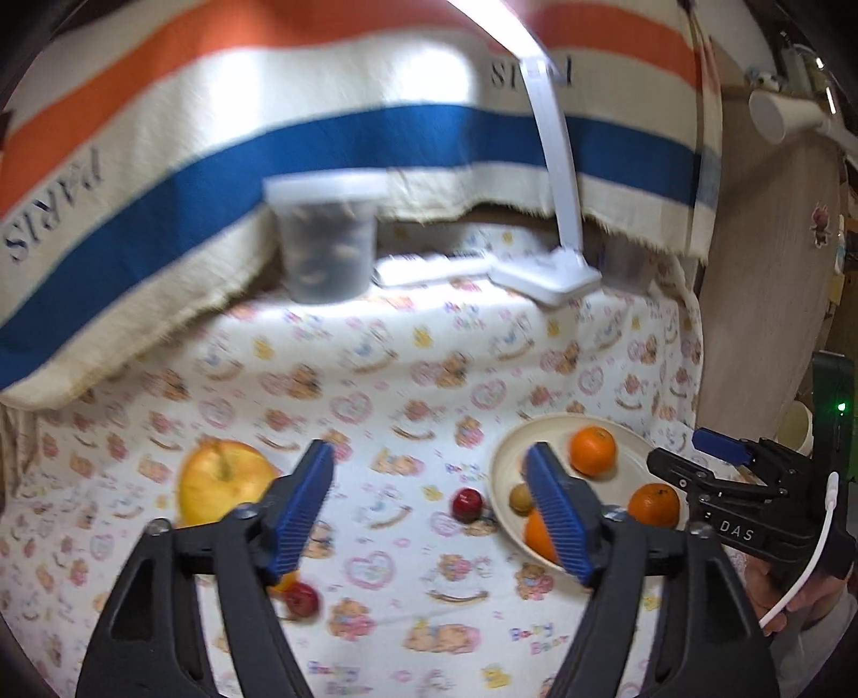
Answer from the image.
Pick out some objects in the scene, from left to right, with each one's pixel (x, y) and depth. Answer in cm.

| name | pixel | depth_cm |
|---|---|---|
| yellow apple | [219, 476] | 18.6 |
| clear plastic container | [327, 221] | 22.4 |
| orange fruit | [536, 536] | 19.7 |
| white desk lamp | [563, 274] | 30.9 |
| orange fruit | [592, 451] | 26.7 |
| cream plate | [631, 472] | 27.7 |
| orange fruit | [658, 505] | 20.0 |

